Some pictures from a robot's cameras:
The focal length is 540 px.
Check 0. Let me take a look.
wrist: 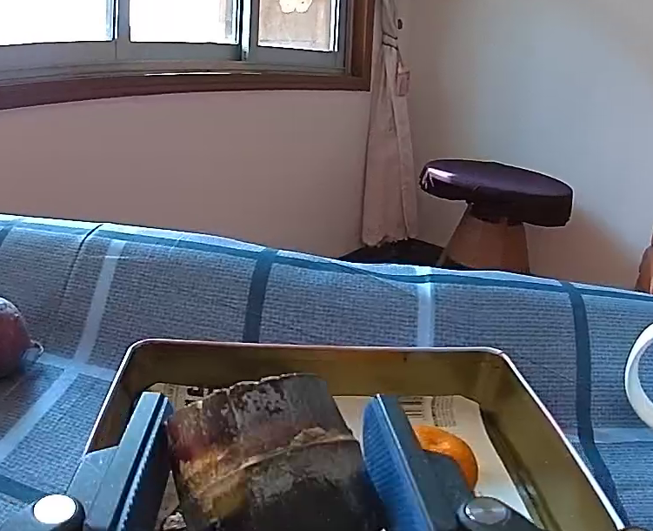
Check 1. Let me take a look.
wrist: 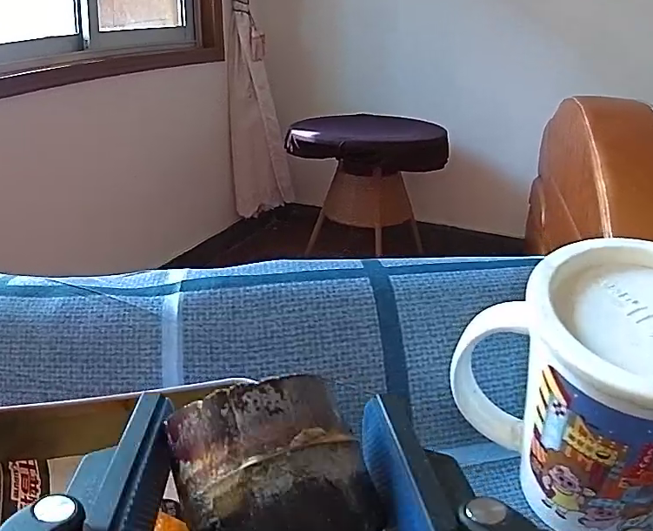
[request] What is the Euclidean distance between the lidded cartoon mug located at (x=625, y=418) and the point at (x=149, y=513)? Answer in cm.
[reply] The distance is about 14 cm.
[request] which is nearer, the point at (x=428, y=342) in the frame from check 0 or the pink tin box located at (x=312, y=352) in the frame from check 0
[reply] Should be the pink tin box located at (x=312, y=352) in the frame from check 0.
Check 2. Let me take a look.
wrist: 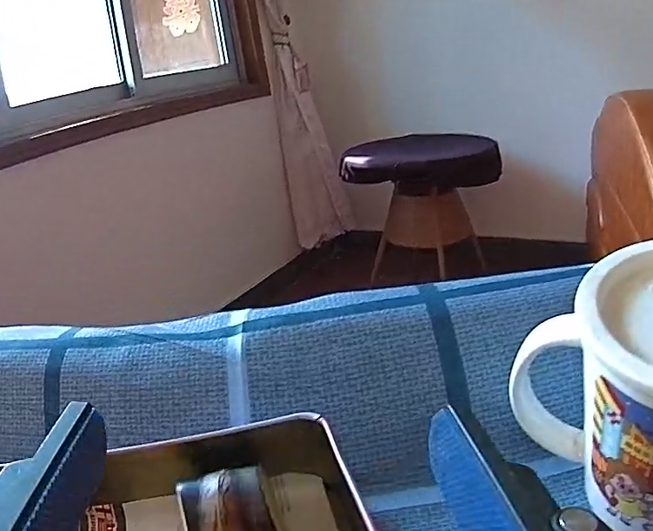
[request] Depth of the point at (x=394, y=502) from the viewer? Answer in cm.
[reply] The depth is 22 cm.
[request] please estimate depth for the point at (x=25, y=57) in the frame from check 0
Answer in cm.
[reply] Looks like 111 cm.
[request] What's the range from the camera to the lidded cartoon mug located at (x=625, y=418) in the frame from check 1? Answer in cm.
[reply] 14 cm.
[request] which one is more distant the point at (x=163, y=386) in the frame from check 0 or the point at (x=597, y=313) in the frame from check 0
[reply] The point at (x=597, y=313) in the frame from check 0 is the farther one.
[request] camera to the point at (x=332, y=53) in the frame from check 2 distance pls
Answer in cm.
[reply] The depth is 234 cm.
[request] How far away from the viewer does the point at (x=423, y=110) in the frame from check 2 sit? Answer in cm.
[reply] 229 cm.
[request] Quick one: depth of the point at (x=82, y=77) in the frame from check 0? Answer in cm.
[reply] 120 cm or so.
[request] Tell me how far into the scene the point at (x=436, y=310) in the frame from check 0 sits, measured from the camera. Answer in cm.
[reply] 32 cm, roughly.
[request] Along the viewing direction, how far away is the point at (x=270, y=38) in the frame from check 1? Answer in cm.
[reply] The point at (x=270, y=38) in the frame from check 1 sits about 233 cm away.
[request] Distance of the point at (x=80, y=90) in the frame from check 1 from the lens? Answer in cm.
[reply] 146 cm from the camera.
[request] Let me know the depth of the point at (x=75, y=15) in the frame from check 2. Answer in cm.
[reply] Its depth is about 144 cm.
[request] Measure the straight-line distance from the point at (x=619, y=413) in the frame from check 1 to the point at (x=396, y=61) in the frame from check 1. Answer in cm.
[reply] Around 227 cm, point to point.
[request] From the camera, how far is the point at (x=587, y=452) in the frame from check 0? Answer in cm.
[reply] The point at (x=587, y=452) in the frame from check 0 sits about 27 cm away.
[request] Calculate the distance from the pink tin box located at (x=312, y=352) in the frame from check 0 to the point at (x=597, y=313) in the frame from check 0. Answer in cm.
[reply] 19 cm or so.
